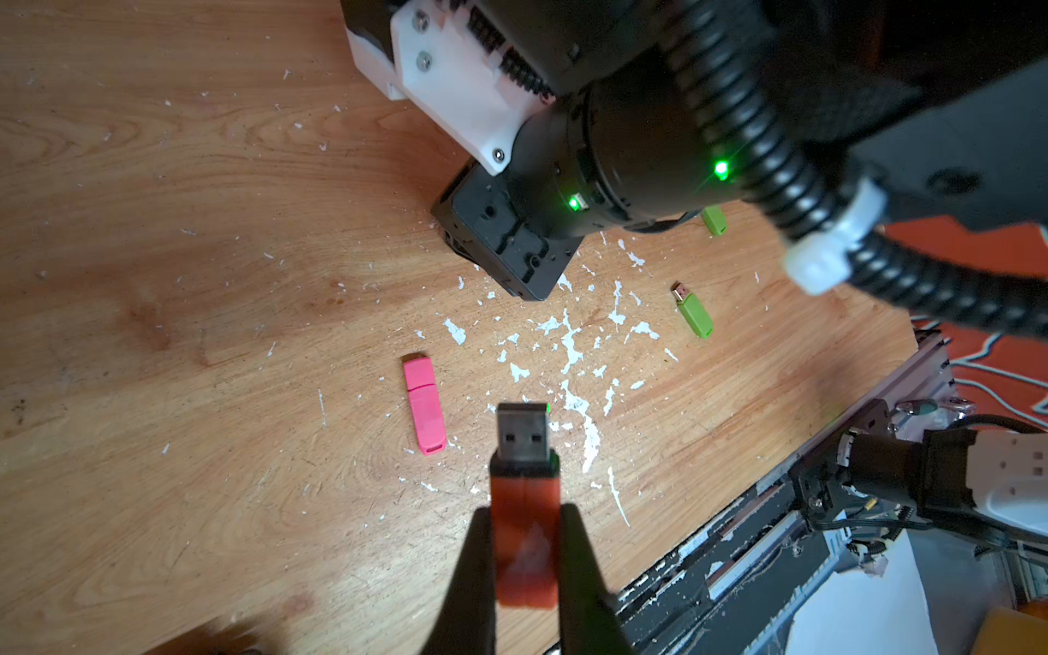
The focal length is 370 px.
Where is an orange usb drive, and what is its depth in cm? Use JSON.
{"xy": [525, 462], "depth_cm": 8.4}
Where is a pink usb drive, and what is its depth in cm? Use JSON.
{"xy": [427, 412], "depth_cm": 24.3}
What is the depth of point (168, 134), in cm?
20.8
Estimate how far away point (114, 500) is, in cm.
18.6
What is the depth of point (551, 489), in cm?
8.2
